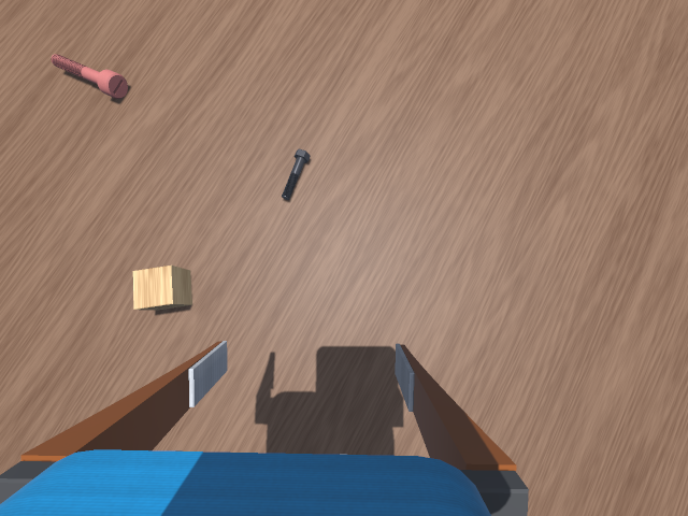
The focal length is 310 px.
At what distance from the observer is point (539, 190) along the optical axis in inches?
11.03

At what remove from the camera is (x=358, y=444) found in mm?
247

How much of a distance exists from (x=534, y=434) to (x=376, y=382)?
0.13 metres

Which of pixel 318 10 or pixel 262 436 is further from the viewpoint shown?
pixel 318 10

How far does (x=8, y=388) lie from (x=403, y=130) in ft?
1.36

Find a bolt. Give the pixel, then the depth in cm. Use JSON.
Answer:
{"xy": [296, 172], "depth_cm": 27.9}

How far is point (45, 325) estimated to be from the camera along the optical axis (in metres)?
0.27

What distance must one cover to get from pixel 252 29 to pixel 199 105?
3.93 inches

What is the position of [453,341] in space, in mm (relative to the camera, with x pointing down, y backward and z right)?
(70, -259, 92)

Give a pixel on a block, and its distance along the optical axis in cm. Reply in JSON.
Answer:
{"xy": [161, 288], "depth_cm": 24.2}

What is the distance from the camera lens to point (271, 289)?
10.65 inches

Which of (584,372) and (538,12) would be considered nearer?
(584,372)

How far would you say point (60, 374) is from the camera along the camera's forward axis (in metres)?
0.26

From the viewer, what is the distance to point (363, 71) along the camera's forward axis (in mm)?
307

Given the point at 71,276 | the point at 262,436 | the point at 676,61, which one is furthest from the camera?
the point at 676,61

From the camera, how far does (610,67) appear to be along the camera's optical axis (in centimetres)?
30.1

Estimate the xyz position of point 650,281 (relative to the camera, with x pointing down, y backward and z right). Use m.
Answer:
(0.020, -0.263, 0.263)

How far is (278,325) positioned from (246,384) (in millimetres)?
55

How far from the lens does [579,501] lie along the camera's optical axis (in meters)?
0.23
